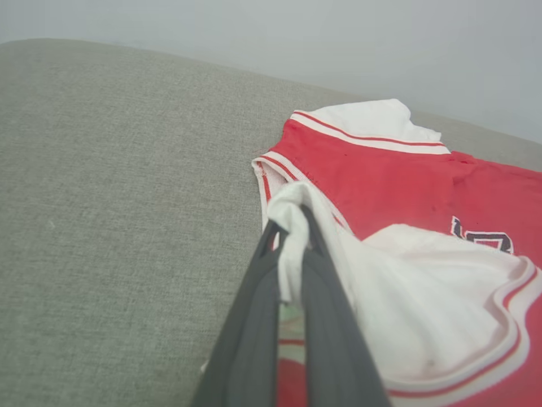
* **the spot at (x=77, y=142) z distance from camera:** 8.8 inches
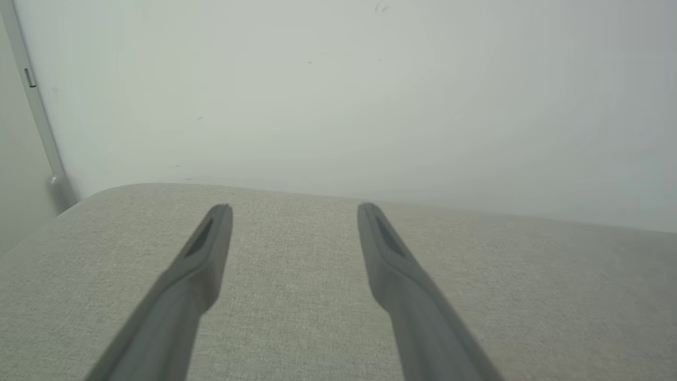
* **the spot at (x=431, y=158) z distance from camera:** 25.3 inches
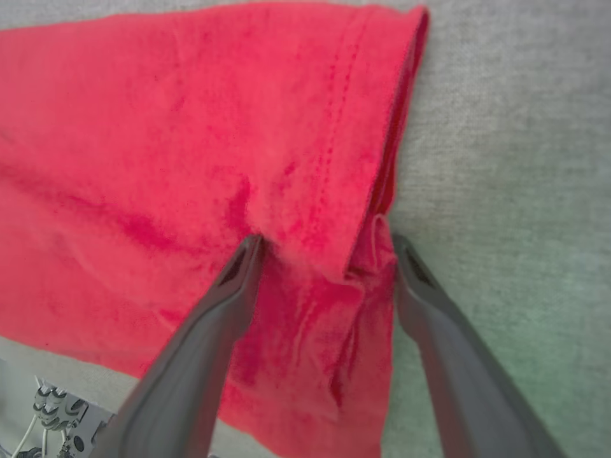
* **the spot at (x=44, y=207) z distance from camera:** 5.8 inches
